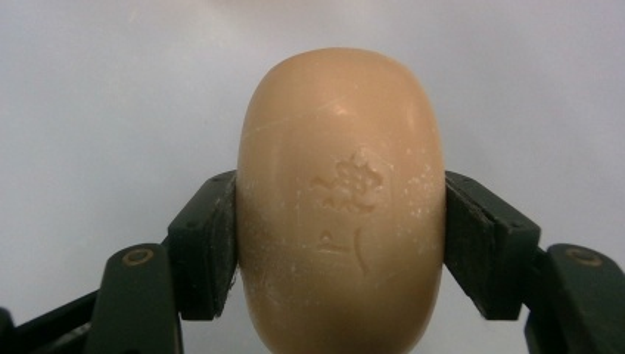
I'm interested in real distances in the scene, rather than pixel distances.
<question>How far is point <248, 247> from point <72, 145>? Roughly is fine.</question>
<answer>140mm.</answer>
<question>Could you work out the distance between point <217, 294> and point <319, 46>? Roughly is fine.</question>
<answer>134mm.</answer>
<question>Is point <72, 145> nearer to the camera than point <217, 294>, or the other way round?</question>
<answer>Point <217, 294>.</answer>
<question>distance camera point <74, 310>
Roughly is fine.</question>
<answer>61mm.</answer>
